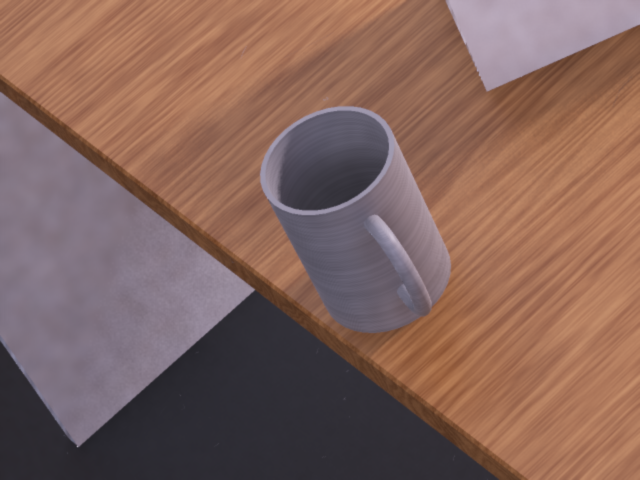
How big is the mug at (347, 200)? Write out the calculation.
Actual size ≈ 13.2 cm
Edges: (305, 116), (408, 323)
Size in the image = √((408 − 305)² + (323 − 116)²) = 231 px
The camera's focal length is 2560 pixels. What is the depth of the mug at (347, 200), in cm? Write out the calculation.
Distance from the camera = focal length × actual size / size in the image = 2560 × 13.2 / 231 = 146.3 cm
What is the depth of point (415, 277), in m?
1.384
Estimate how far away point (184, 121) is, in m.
1.625
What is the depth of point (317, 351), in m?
2.698
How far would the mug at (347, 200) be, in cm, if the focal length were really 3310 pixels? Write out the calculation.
Distance from the camera = focal length × actual size / size in the image = 3310 × 13.2 / 231 = 189.1 cm
